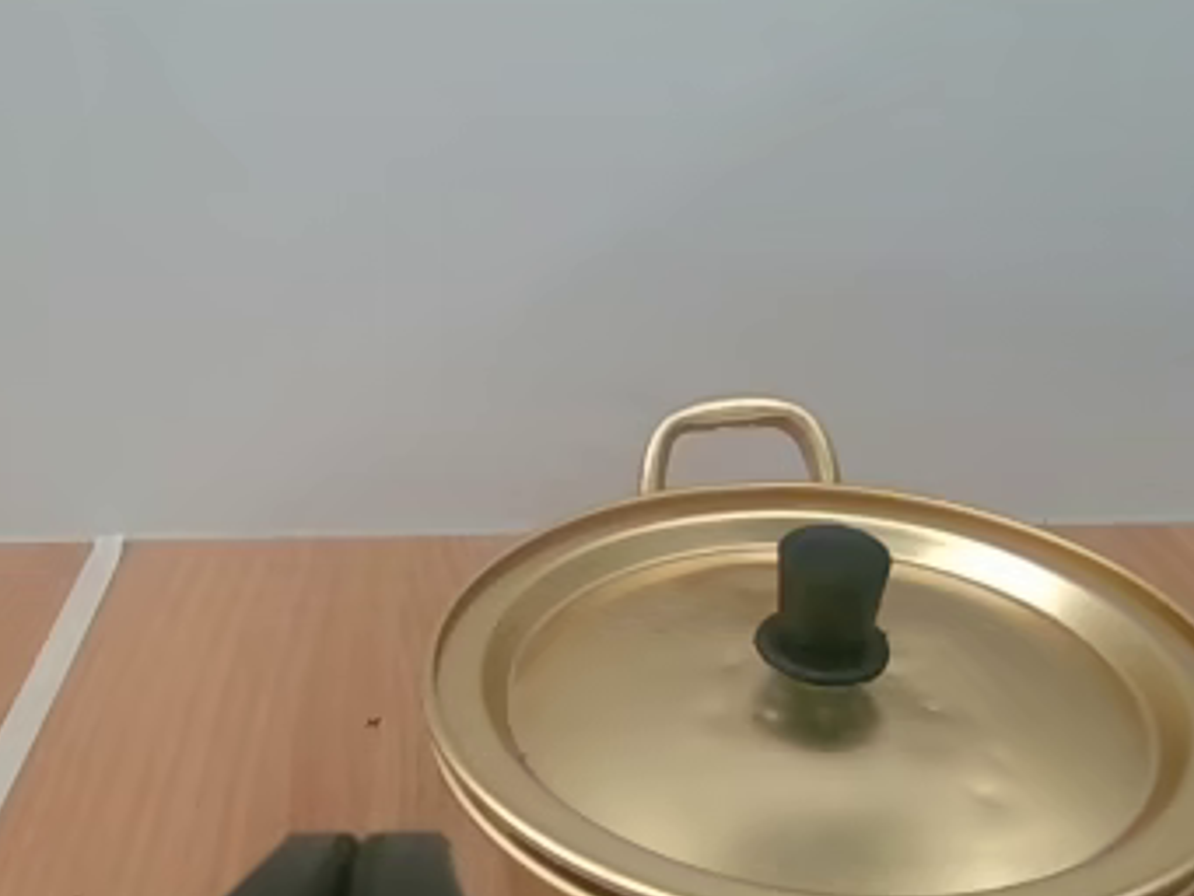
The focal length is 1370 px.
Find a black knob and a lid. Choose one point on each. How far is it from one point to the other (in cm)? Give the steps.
Black knob: pixel (821, 638), depth ≈ 27.8 cm
Lid: pixel (765, 708), depth ≈ 27.3 cm
Gap in the image plane ≈ 1.8 cm
Depth gap = 27.8 − 27.3 = 0.5 cm
Distance = √(gap in the image plane² + depth gap²) = √(1.8² + 0.5²) = 1.9 cm
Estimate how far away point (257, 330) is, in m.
0.461
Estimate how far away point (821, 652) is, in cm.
27.9
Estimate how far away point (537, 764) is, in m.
0.270
